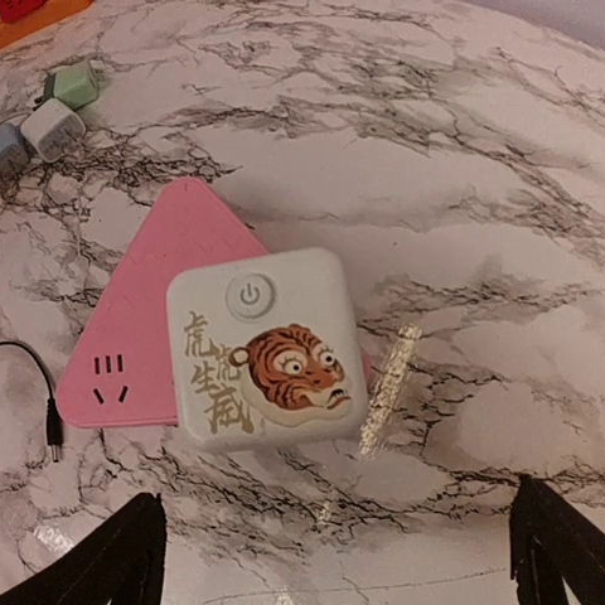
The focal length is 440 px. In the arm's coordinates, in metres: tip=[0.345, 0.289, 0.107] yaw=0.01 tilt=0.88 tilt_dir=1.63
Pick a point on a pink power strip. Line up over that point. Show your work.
Pink power strip: pixel (117, 377)
Where the gripper would land: (344, 504)
Offset right in the picture ≈ -0.099 m
Offset up in the picture ≈ 0.052 m
Picture right, in the arm's axes = (cos(yaw), sin(yaw)) = (cos(0.01), sin(0.01)) = (1.000, 0.010)
Picture up, in the arm's axes = (-sin(yaw), cos(yaw)) = (-0.010, 1.000)
Move = offset right × picture right + offset up × picture up = -0.099 × (1.000, 0.010) + 0.052 × (-0.010, 1.000) = (-0.100, 0.051) m
Goal = tip + move = (0.345, 0.289) + (-0.100, 0.051) = (0.245, 0.340) m
Distance to move = √((-0.100)² + 0.051²) = 0.112 m
Lined up before moving (within 0.02 m)? 0.112 ≥ 0.02, so no
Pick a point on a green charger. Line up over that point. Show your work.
Green charger: pixel (73, 85)
Where the gripper would land: (344, 504)
Offset right in the picture ≈ -0.211 m
Offset up in the picture ≈ 0.292 m
Picture right, in the arm's axes = (cos(yaw), sin(yaw)) = (cos(0.01), sin(0.01)) = (1.000, 0.010)
Picture up, in the arm's axes = (-sin(yaw), cos(yaw)) = (-0.010, 1.000)
Move = offset right × picture right + offset up × picture up = -0.211 × (1.000, 0.010) + 0.292 × (-0.010, 1.000) = (-0.214, 0.290) m
Goal = tip + move = (0.345, 0.289) + (-0.214, 0.290) = (0.131, 0.579) m
Distance to move = √((-0.214)² + 0.290²) = 0.360 m
Lined up before moving (within 0.02 m)? 0.360 ≥ 0.02, so no
